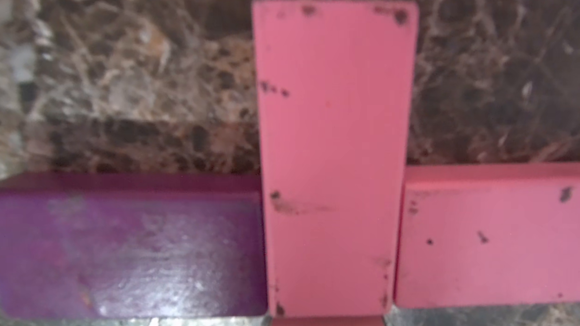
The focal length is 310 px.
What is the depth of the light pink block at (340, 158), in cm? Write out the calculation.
Real span ≈ 2.8 cm
Edge pixels: (261, 158), (404, 158)
Apparent span = 404 - 261 = 143 px
Depth = focal length × real span / apparent span = 310 × 2.8 / 143 = 6.1 cm
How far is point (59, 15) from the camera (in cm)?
6.5
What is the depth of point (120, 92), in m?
0.070
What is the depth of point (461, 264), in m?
0.071
